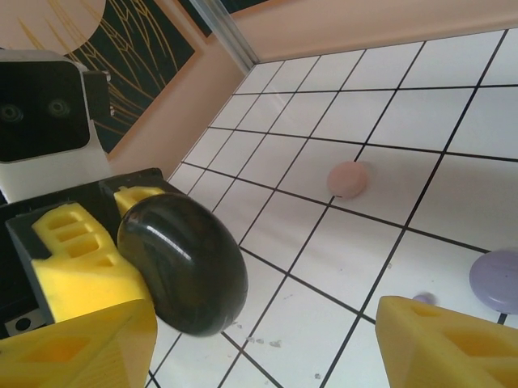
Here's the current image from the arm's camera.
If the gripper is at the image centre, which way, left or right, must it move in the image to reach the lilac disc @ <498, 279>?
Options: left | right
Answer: right
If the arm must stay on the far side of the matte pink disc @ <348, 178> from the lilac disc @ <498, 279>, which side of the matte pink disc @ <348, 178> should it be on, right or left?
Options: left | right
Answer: left
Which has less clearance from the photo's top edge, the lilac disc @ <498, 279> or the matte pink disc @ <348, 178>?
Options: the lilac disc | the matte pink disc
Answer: the matte pink disc
